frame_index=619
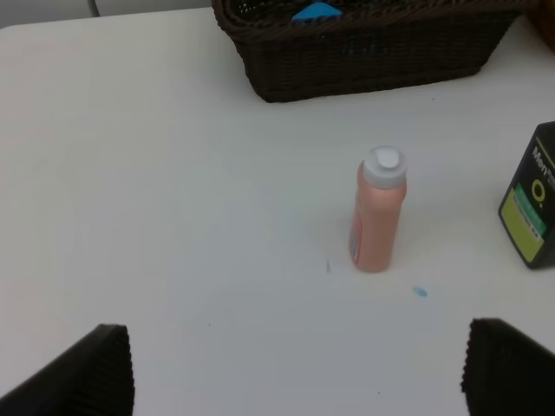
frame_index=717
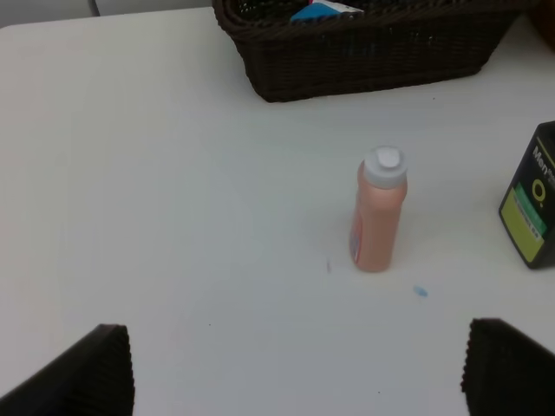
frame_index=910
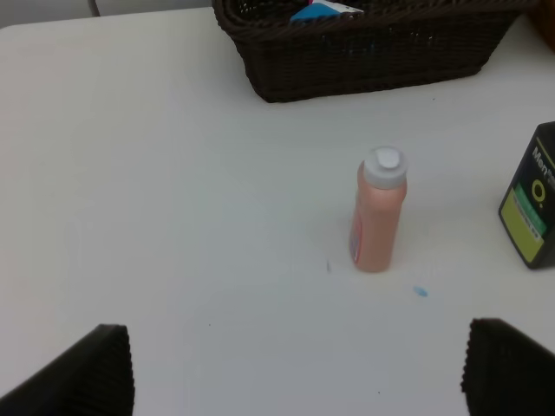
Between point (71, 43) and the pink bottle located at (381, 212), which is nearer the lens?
The pink bottle located at (381, 212)

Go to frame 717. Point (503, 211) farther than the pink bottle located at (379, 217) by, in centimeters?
~7.4 cm

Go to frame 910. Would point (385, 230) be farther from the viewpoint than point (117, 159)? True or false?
False

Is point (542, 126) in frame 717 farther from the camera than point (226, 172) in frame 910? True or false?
False

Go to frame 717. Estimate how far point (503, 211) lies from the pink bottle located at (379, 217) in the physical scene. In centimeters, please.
~13.7 cm

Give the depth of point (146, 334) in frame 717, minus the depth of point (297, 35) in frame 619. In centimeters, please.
-8.6 cm

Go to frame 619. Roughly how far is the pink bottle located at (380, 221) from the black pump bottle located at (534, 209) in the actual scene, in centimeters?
~11.8 cm

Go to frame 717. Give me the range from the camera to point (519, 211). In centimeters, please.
~41.0 cm

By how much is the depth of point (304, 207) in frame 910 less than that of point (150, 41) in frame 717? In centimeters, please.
17.5 cm

